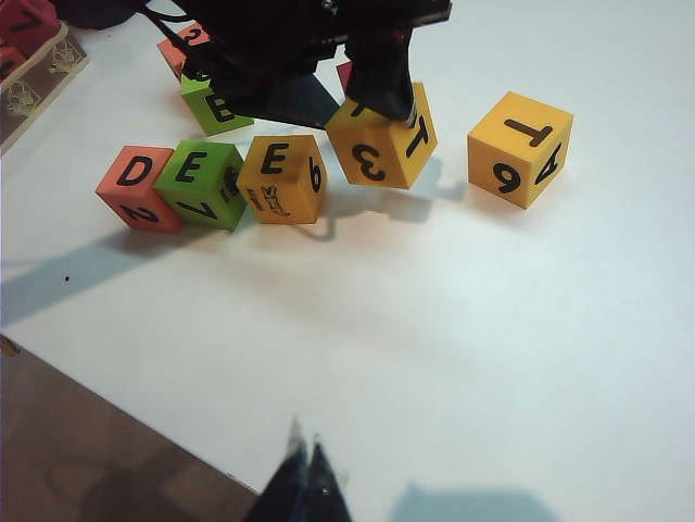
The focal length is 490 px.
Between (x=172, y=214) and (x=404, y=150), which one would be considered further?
(x=172, y=214)

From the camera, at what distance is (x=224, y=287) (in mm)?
382

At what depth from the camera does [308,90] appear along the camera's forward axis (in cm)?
31.6

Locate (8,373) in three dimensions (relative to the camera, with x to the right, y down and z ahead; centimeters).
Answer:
(-92.6, 30.6, 132.5)

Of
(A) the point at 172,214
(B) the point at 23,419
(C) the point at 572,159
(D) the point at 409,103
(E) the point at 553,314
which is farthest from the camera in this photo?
(B) the point at 23,419

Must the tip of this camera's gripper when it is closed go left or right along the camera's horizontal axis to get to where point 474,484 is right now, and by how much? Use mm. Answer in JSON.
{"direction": "right", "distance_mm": 75}

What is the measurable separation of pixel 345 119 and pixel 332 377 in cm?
16.7

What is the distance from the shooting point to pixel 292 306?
1.179 ft

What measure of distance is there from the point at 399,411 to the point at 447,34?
1.209ft

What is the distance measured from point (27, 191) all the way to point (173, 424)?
321 mm

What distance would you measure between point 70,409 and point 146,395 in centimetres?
107.0

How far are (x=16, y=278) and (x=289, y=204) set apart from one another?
26.0 cm

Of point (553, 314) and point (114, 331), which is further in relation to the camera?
point (114, 331)

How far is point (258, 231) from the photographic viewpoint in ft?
1.328

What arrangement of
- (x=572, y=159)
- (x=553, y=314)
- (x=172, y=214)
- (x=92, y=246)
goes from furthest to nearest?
(x=92, y=246) > (x=172, y=214) > (x=572, y=159) > (x=553, y=314)

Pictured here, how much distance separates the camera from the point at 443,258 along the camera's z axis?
0.353 meters

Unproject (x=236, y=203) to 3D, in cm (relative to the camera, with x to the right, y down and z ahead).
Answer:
(-9.7, -4.6, 40.6)

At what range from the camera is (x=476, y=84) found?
0.441 metres

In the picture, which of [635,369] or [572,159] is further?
[572,159]

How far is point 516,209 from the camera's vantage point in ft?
1.188

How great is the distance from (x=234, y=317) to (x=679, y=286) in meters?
0.297

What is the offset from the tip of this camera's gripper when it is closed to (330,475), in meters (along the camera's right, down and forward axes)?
(-0.005, 0.089, 0.194)

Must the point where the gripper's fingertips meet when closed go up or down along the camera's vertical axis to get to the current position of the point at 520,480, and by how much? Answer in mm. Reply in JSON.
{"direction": "down", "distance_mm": 83}

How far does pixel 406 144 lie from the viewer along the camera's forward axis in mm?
316

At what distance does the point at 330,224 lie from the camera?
1.287 ft

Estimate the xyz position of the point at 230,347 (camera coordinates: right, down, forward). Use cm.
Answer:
(-8.8, 6.3, 35.3)

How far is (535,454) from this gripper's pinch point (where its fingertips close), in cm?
22.1
